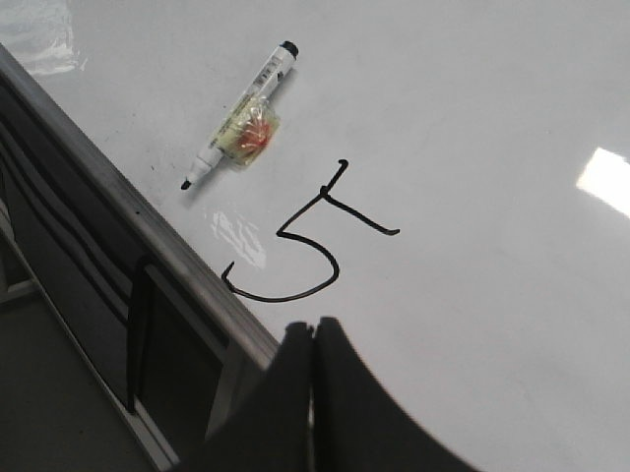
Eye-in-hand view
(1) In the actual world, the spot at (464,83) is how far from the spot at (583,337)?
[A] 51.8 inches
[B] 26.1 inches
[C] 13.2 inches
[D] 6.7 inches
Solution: D
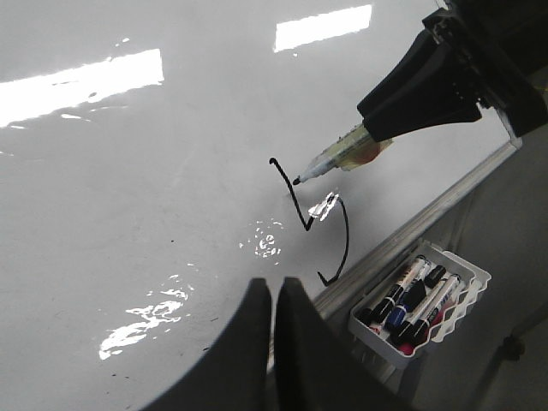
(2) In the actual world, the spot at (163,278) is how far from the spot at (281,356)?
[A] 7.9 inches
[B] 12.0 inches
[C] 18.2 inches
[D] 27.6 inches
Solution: A
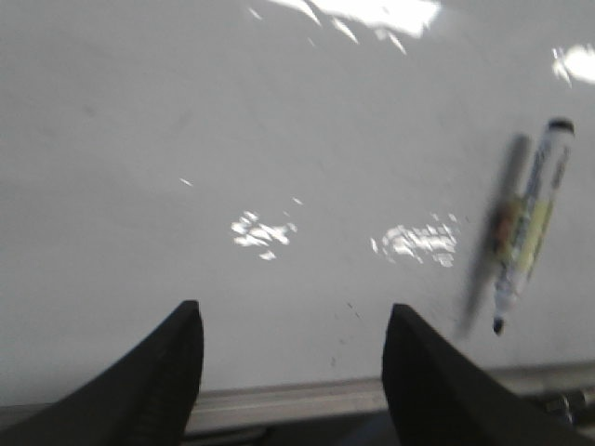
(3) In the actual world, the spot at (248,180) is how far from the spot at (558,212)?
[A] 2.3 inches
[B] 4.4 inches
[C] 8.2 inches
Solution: C
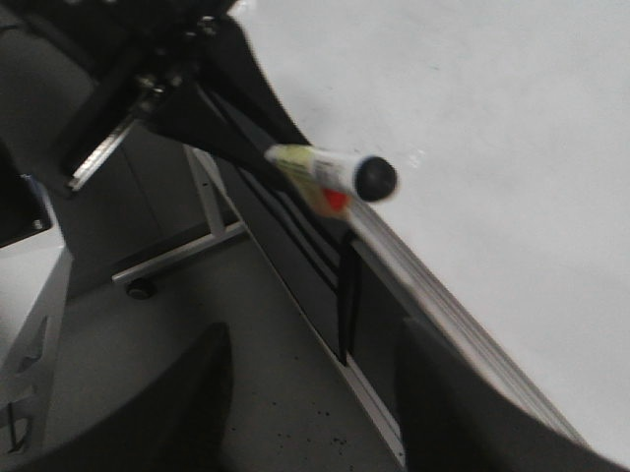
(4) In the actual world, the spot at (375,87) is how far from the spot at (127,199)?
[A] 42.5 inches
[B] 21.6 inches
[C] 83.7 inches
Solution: A
